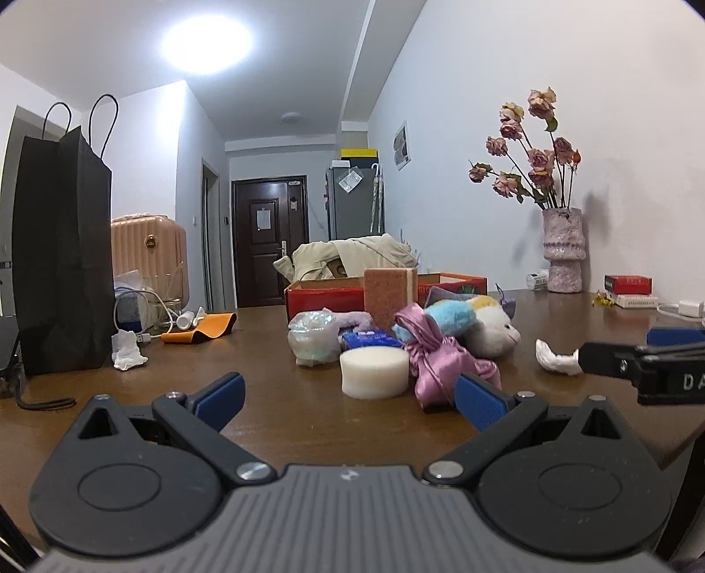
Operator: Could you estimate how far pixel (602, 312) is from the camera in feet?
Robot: From the viewpoint of this photo, pixel (602, 312) is 1.7 feet away.
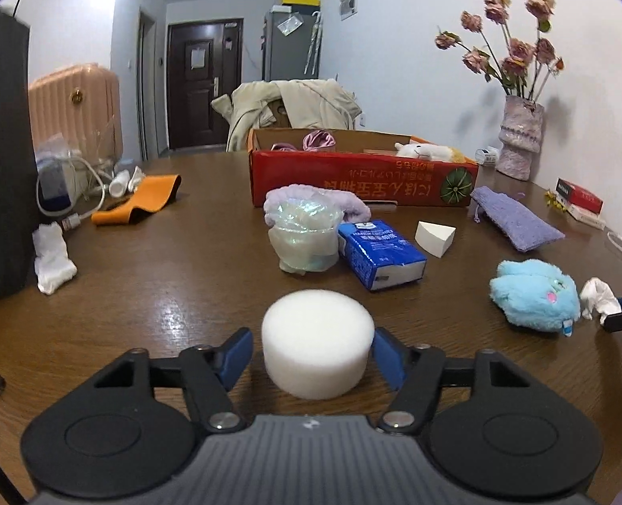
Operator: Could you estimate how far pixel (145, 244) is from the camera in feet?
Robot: From the viewpoint of this photo, pixel (145, 244) is 0.9 feet away.
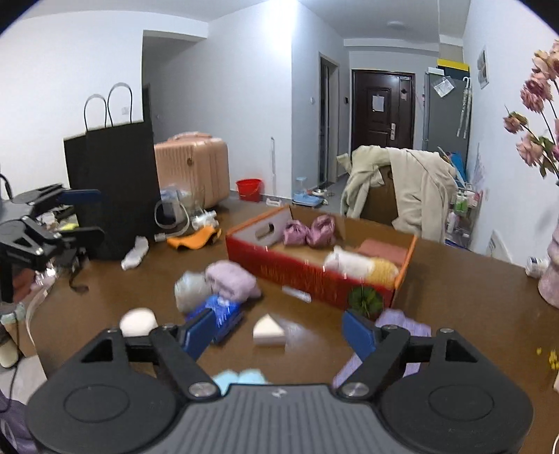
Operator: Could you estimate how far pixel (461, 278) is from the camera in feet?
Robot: From the viewpoint of this photo, pixel (461, 278) is 1.5 feet away.
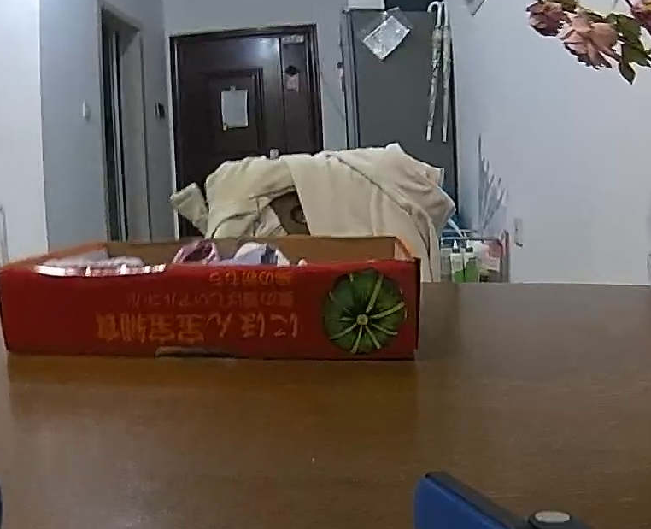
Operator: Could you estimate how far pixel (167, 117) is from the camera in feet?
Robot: From the viewpoint of this photo, pixel (167, 117) is 16.0 feet away.
